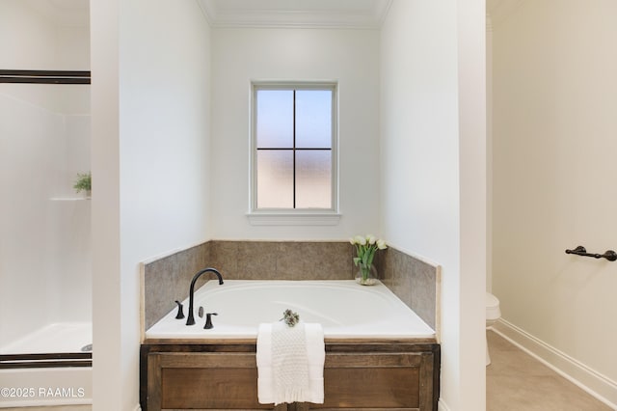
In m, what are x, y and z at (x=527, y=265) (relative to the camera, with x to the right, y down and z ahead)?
(1.72, 0.47, 2.45)

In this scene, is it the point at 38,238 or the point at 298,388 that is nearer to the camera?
the point at 298,388

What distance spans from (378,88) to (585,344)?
2295 mm

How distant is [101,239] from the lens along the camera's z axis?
51.1 inches

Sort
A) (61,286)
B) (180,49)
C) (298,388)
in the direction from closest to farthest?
(298,388) < (180,49) < (61,286)

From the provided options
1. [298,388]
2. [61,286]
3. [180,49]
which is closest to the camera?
[298,388]

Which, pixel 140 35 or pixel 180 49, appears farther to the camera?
pixel 180 49

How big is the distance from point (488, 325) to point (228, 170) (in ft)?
7.50

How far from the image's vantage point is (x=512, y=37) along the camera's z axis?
261cm

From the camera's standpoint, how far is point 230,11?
8.41 feet

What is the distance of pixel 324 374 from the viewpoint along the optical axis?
1.50m

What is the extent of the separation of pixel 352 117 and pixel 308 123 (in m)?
0.40

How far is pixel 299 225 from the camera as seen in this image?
269 cm

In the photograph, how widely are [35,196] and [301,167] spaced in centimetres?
199

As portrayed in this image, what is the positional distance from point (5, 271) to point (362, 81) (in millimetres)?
2958

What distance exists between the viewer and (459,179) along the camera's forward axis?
1.35m

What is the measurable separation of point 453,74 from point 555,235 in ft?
5.15

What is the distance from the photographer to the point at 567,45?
6.88 ft

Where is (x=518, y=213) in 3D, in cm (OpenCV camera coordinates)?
(170, 7, 254)

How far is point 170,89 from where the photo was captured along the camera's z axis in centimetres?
185

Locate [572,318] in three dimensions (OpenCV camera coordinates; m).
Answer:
(1.73, 0.74, 2.05)

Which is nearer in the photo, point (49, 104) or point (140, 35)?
point (140, 35)

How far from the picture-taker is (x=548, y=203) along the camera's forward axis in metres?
2.25
